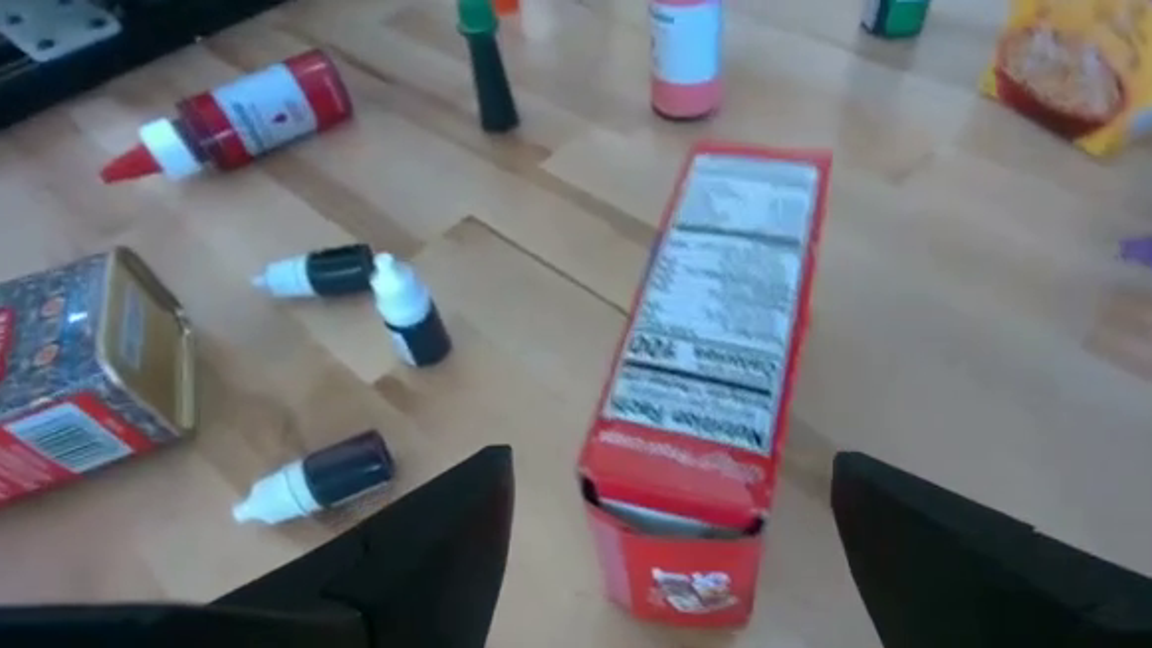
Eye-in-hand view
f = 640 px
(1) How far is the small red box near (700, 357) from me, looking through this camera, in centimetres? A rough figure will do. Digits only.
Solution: 15
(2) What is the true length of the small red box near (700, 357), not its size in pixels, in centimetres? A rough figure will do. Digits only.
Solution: 14
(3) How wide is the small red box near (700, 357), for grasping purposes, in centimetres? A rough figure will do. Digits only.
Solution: 4
